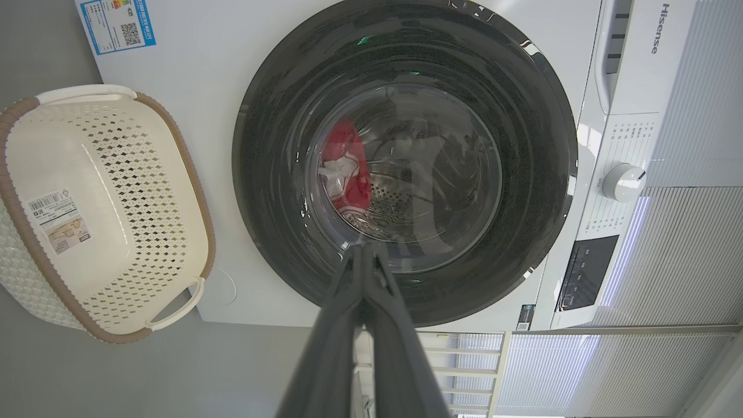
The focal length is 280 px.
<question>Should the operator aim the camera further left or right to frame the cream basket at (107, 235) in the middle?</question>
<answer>Left</answer>
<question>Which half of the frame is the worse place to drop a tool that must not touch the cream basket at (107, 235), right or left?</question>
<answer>Left</answer>
